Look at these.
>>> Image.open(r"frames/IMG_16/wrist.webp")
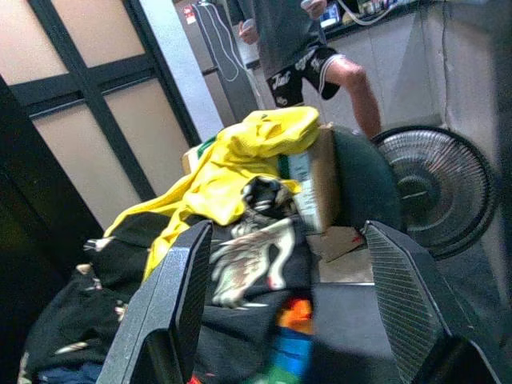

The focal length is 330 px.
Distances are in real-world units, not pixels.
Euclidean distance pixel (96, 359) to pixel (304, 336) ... 8.0 inches
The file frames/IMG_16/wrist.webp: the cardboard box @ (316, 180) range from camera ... 17.8 inches
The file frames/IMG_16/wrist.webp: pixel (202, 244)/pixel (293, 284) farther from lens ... pixel (293, 284)
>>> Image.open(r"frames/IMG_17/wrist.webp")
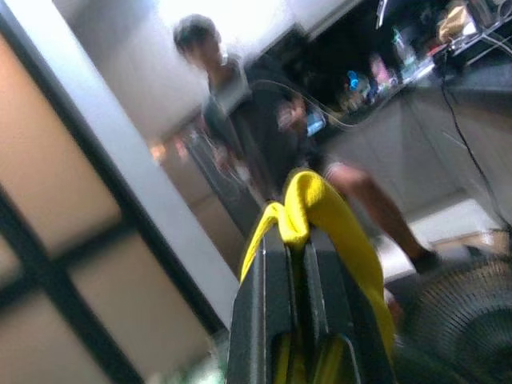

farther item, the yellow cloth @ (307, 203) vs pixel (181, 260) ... pixel (181, 260)
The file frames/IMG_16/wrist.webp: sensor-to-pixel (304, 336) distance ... 11.5 inches
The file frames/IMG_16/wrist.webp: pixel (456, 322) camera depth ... 2.6 inches
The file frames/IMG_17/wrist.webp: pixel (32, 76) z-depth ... 40.8 inches
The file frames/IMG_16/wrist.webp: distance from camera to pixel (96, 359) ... 12.4 inches
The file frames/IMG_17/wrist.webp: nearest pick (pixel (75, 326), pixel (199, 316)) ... pixel (75, 326)
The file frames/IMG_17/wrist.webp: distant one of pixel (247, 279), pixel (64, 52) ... pixel (64, 52)
